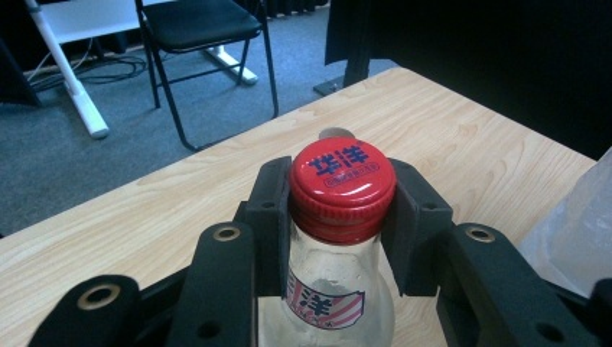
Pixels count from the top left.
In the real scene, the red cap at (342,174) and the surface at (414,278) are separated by 3.3 cm, point to point.
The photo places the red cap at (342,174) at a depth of 8.8 cm.
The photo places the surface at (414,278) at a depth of 8.1 cm.
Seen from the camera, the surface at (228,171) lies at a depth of 36.7 cm.
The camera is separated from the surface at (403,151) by 41.0 cm.
